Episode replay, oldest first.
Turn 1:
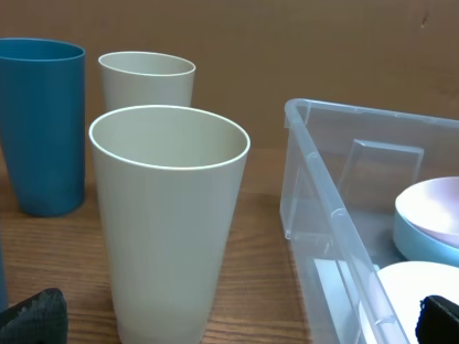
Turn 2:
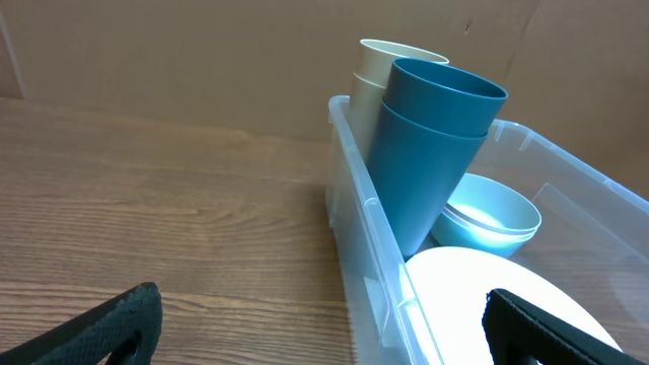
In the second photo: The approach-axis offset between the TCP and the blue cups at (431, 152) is 0.163 m.
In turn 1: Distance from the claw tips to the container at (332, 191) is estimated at 0.158 m.
